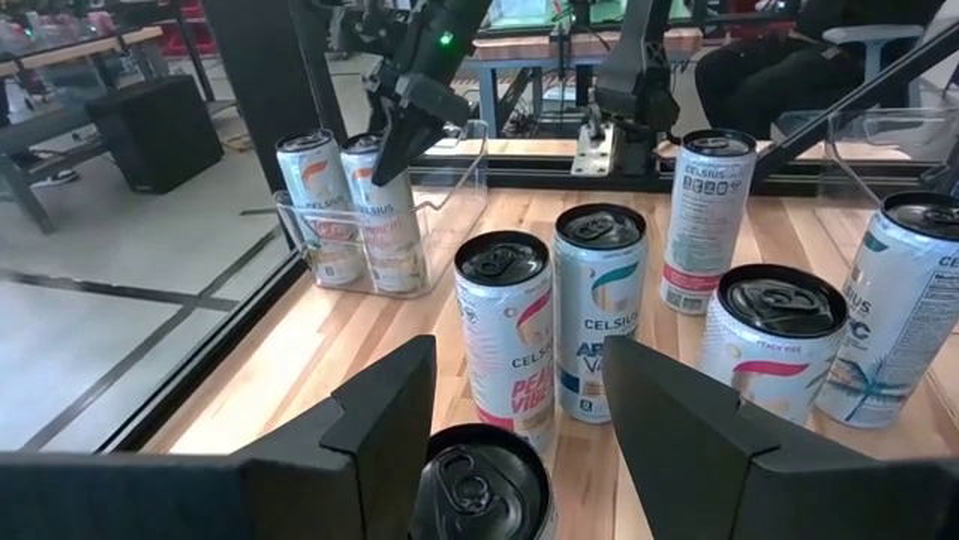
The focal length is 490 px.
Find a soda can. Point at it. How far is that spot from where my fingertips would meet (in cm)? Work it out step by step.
Where the fingertips would meet: pixel (528, 359), depth ≈ 11.0 cm
Soda can: pixel (717, 155), depth ≈ 36.1 cm
Forward = object depth - fingertip depth = 36.1 - 11.0 = 25.1 cm
Right of the fingertips ≈ 16.5 cm
Down from the fingertips ≈ -10.8 cm
Distance = √(forward² + right² + down²) = √(25.1² + 16.5² + (-10.8)²) = 31.9 cm
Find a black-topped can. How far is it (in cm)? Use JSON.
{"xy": [776, 317], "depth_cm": 21.7}
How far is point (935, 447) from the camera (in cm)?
31.8
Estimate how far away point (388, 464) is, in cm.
6.9
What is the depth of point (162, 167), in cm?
310.0
